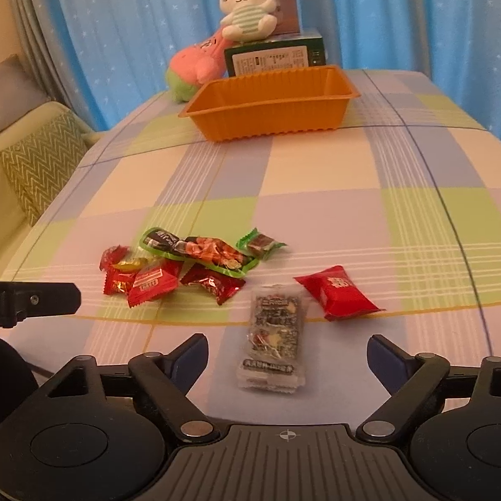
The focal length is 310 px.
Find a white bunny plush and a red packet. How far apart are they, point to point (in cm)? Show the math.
White bunny plush: at (246, 10), depth ≈ 47.8 cm
Red packet: at (336, 292), depth ≈ 23.1 cm
Gap across the image ≈ 56.0 cm
Depth gap = 47.8 − 23.1 = 24.7 cm
Straight-line distance = √(gap across the image² + depth gap²) = √(56.0² + 24.7²) = 61.2 cm
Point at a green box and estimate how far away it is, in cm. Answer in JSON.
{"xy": [273, 56], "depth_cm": 52.9}
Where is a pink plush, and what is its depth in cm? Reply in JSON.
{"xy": [196, 64], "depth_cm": 58.8}
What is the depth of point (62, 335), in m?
0.266
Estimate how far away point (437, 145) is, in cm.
41.1
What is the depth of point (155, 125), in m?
0.591
